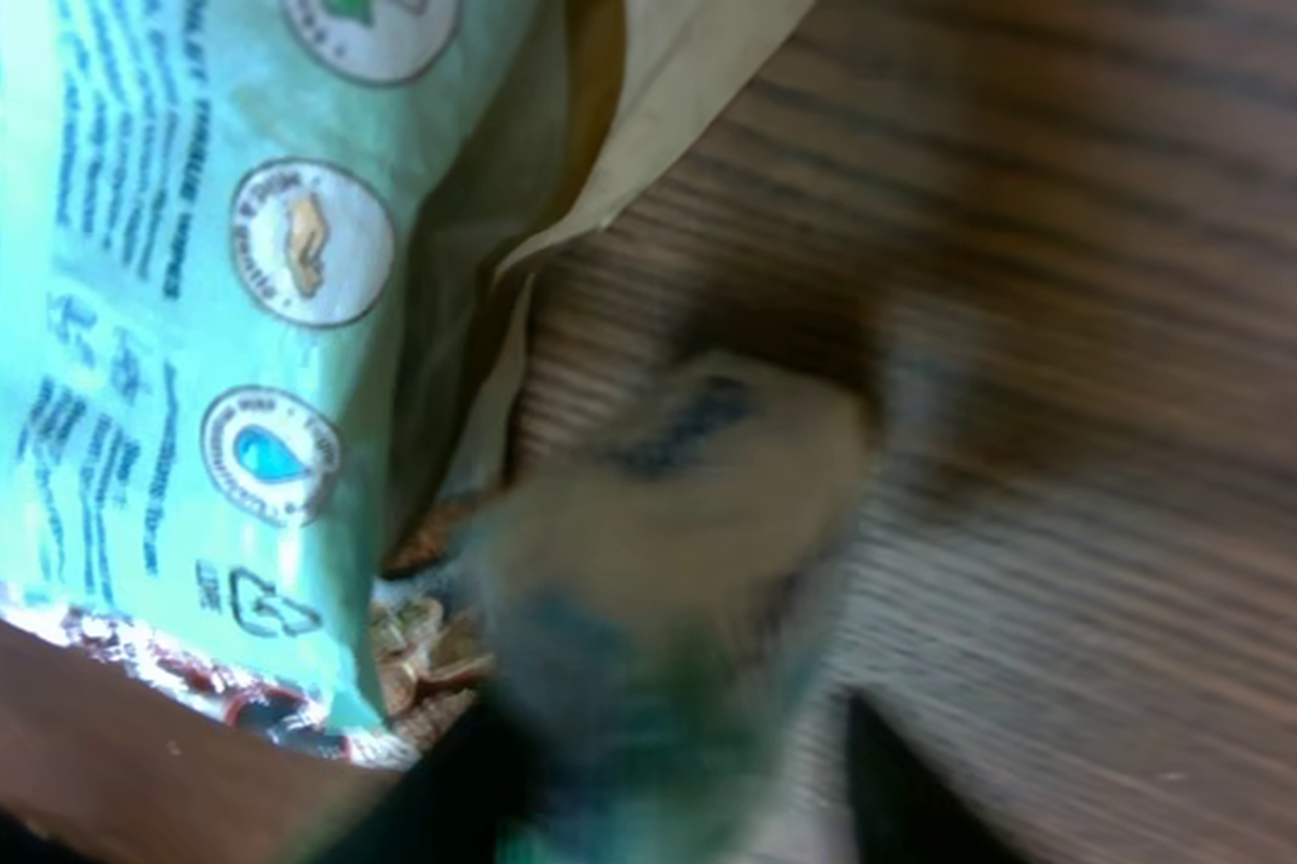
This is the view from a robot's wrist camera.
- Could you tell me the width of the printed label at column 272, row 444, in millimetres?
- 12mm
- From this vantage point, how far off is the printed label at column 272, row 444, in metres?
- Roughly 0.068m from the viewpoint.
